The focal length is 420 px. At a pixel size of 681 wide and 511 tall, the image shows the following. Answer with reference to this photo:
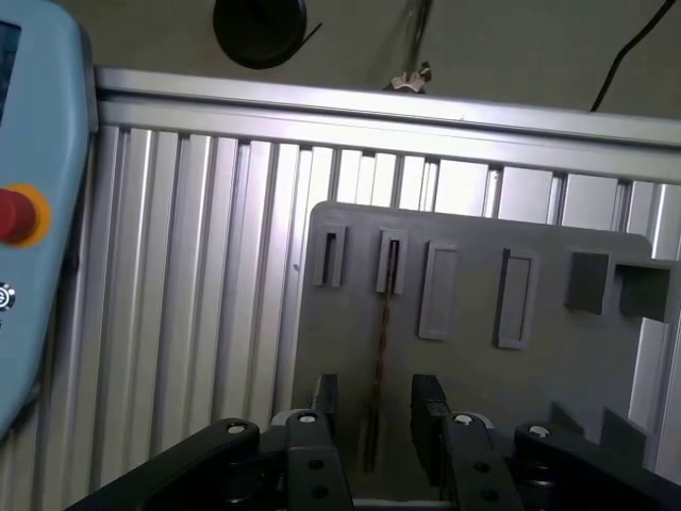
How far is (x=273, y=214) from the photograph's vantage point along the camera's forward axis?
0.878ft

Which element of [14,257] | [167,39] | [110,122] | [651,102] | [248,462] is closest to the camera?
[248,462]

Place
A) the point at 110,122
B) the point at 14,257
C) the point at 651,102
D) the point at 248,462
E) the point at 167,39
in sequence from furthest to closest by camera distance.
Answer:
the point at 167,39 > the point at 651,102 > the point at 110,122 > the point at 14,257 > the point at 248,462

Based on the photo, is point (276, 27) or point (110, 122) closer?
point (110, 122)

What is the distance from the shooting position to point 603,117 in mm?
254

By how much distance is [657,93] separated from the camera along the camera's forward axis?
1023 mm

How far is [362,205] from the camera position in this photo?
25.7cm

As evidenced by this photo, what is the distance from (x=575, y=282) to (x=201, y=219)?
232mm

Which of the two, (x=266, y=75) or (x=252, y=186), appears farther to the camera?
(x=266, y=75)

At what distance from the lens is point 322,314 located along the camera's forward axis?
0.855 feet

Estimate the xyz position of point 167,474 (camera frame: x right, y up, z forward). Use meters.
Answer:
(-0.036, -0.044, 0.085)

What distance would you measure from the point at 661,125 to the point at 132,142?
33.0cm

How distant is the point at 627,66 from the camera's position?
1.025 metres

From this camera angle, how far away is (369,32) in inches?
41.93

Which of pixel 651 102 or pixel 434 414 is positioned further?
pixel 651 102

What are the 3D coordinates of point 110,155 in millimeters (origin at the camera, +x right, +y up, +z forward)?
(-150, 67, 271)

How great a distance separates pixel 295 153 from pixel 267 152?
0.058 feet

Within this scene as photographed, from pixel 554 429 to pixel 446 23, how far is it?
3.795 ft

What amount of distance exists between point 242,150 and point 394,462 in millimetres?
221

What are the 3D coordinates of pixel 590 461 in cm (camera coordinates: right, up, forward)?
(5.7, -4.6, 9.5)

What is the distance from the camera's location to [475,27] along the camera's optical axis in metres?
1.046

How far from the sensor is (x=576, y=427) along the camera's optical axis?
23.5 cm

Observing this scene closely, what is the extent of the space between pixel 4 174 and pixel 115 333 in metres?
0.114
